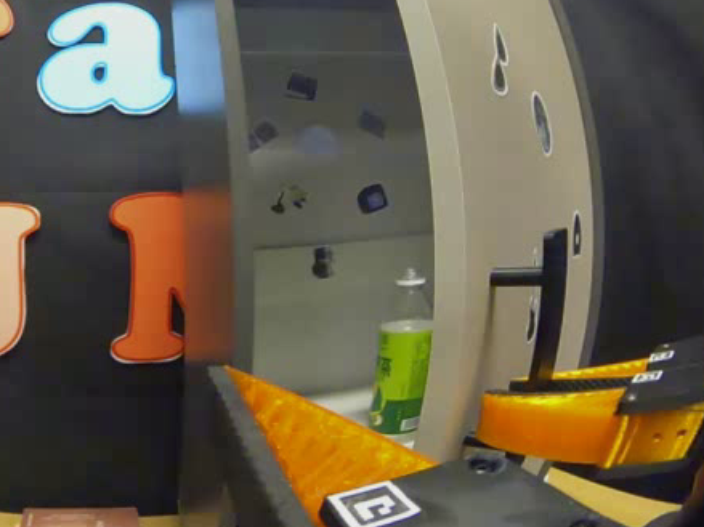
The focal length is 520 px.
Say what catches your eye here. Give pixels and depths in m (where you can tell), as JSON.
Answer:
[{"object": "handle", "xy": [552, 301]}, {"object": "grey cabinet", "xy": [207, 205]}, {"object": "green bottle", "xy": [401, 361], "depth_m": 0.541}]

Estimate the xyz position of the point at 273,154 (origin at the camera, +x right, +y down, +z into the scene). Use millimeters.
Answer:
(-104, -164, 668)

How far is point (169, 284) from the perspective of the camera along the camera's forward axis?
712 mm

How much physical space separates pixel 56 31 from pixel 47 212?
1.225 ft

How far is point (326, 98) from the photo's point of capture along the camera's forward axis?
70.2 cm

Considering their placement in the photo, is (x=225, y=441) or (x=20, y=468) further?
(x=20, y=468)

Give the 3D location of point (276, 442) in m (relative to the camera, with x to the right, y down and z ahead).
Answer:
(-0.013, 0.051, 0.123)

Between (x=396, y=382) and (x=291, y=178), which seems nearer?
(x=396, y=382)

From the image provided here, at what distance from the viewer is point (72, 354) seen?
2.224 feet

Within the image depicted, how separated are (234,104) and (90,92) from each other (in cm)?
49.7

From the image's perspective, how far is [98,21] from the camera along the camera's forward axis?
2.316 ft

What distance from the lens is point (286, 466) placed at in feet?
0.370

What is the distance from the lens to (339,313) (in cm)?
70.5

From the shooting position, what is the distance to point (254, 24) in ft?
2.134

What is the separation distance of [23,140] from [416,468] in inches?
30.78

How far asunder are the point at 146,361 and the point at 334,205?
37.2 centimetres

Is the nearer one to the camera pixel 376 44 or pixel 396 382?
pixel 396 382

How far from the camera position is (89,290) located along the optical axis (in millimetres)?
682
